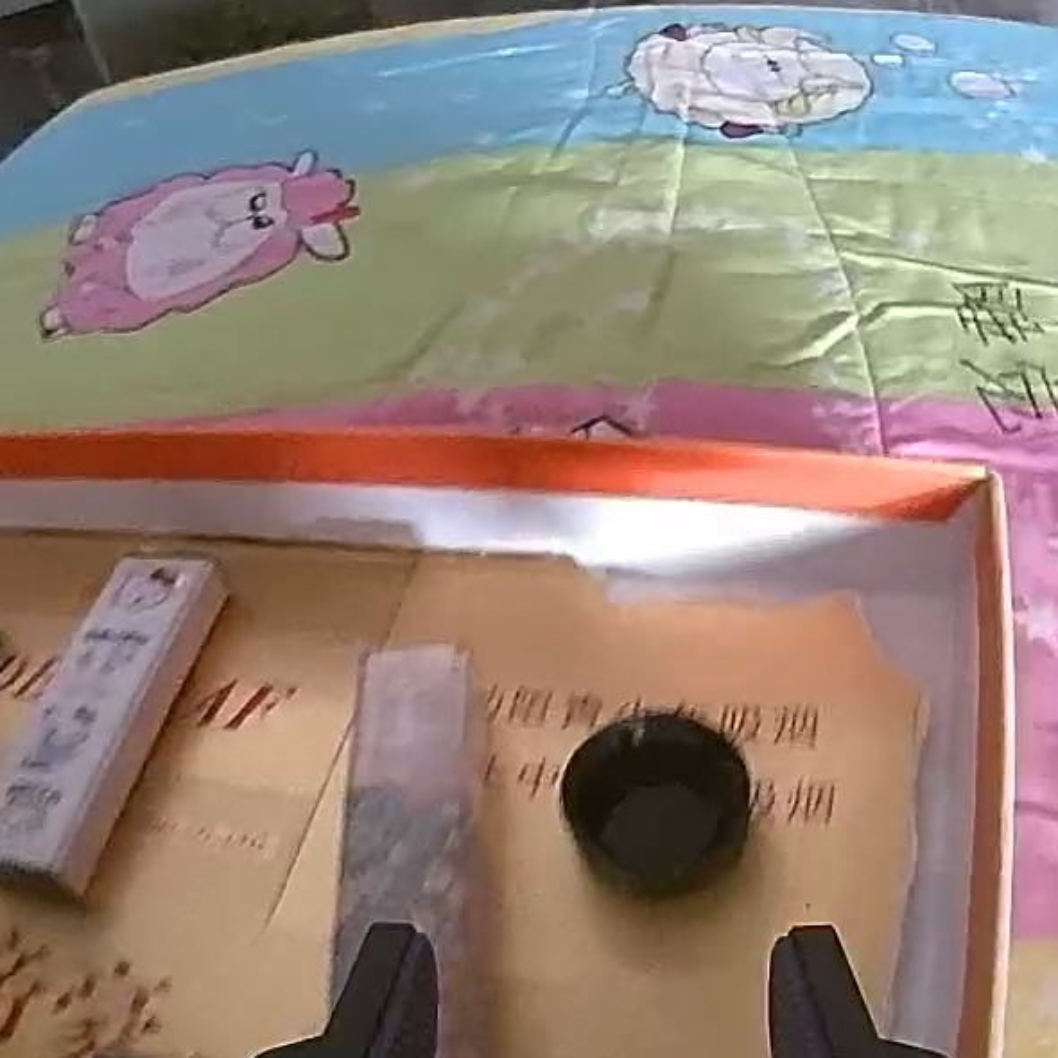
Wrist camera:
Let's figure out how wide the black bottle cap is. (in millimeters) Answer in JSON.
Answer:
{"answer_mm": 29}
